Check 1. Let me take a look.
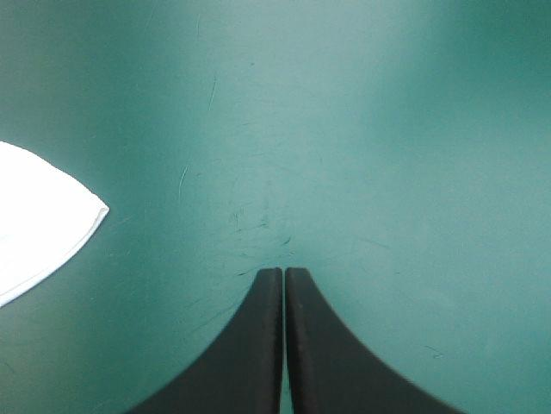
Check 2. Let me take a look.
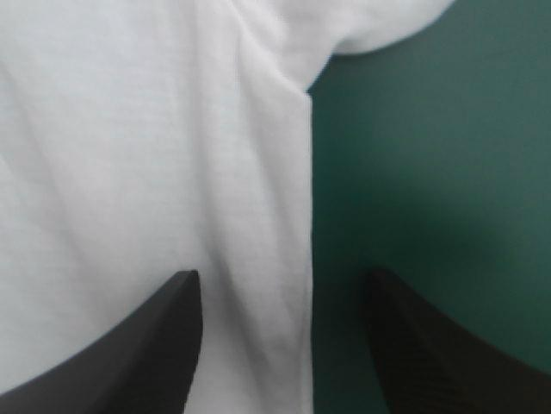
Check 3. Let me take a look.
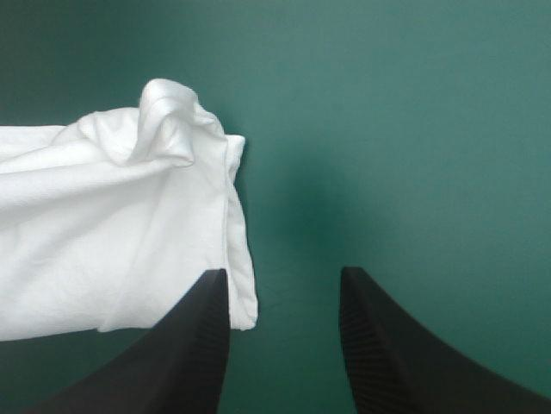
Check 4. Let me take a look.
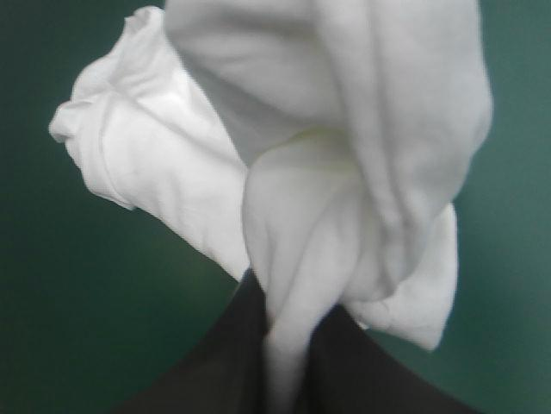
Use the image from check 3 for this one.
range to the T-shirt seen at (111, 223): 26.1cm
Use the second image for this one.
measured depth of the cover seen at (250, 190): 11.7cm
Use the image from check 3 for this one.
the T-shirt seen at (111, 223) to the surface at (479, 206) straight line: 21.6cm
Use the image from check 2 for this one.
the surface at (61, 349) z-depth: 13.6cm
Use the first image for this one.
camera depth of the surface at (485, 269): 33.0cm
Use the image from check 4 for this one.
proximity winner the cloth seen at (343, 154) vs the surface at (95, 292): the cloth seen at (343, 154)
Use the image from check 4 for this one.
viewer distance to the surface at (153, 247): 31.5cm
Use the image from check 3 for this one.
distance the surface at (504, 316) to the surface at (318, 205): 12.1cm
